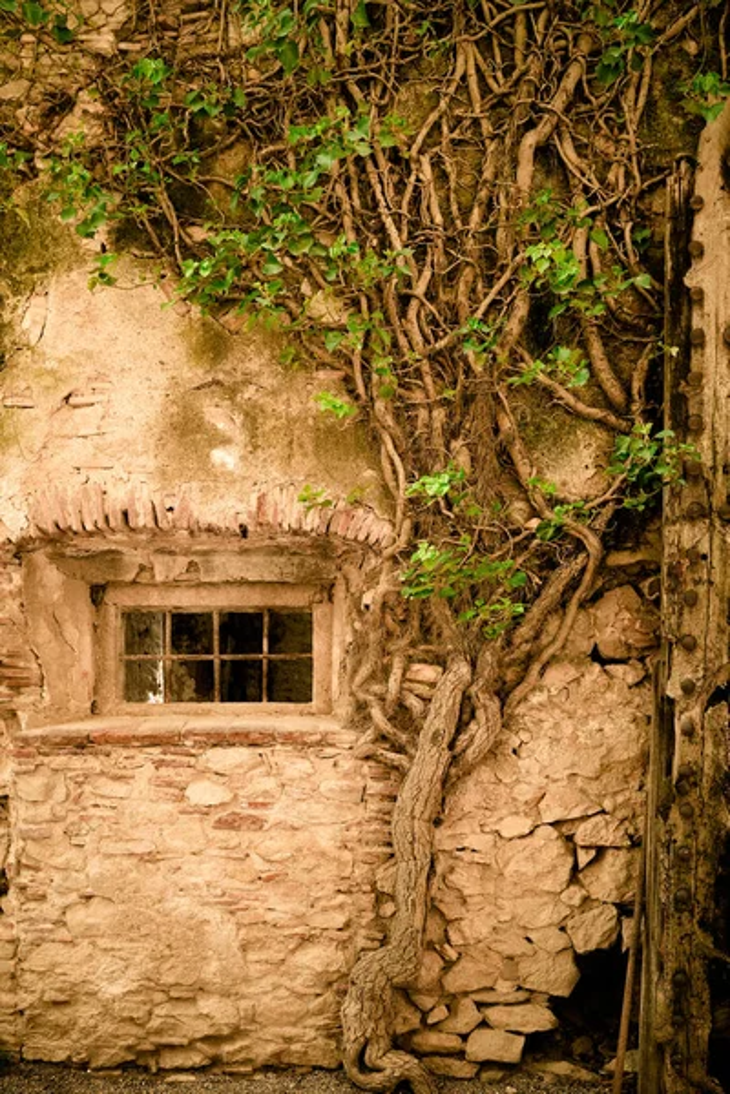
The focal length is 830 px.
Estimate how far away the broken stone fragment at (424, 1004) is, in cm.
307.0
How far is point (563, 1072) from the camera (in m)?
3.049
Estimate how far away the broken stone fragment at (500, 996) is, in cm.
306.5
